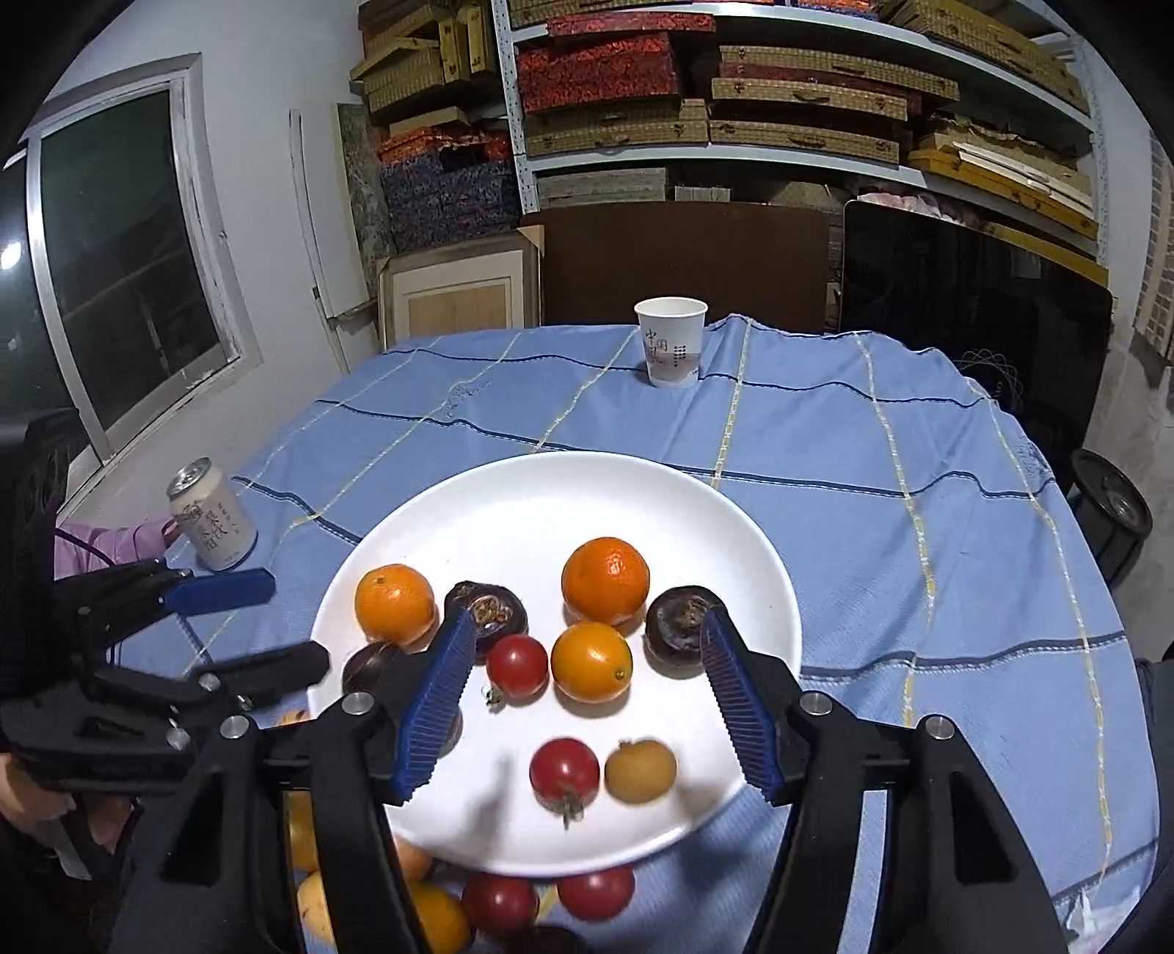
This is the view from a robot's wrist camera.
Q1. If the paper cup were moved to exactly where the red cherry tomato at [617, 889] is, would it look smaller in the photo?
A1. no

Q2. A horizontal line sweeps down the photo from the top edge. Which of the red cherry tomato at [617, 889] or the paper cup does it touch first?
A2. the paper cup

Q3. If the items were listed from top to bottom as they appear in the image, would the red cherry tomato at [617, 889] come before the paper cup?
A3. no

